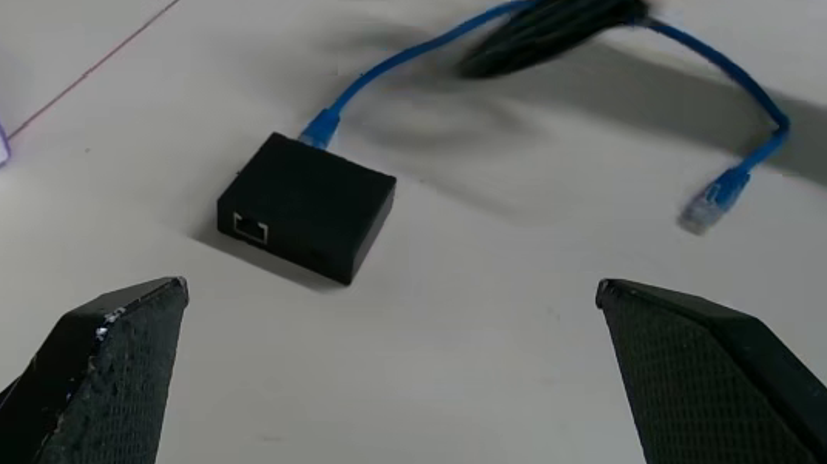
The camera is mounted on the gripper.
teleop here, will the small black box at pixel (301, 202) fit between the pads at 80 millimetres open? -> Yep.
